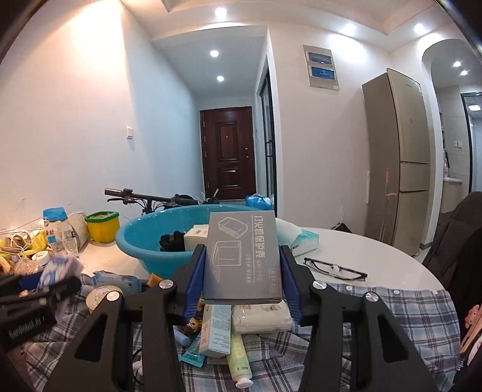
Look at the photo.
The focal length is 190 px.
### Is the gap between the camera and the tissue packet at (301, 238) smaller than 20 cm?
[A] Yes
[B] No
[B]

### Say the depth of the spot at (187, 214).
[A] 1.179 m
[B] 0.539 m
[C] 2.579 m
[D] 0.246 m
[B]

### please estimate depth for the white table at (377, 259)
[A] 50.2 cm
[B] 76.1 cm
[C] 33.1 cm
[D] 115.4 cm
[C]

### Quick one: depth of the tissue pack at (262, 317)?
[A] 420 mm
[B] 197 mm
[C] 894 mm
[B]

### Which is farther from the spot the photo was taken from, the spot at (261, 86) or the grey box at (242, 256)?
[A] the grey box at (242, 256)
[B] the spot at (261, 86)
[B]

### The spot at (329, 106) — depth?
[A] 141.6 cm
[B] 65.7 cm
[A]

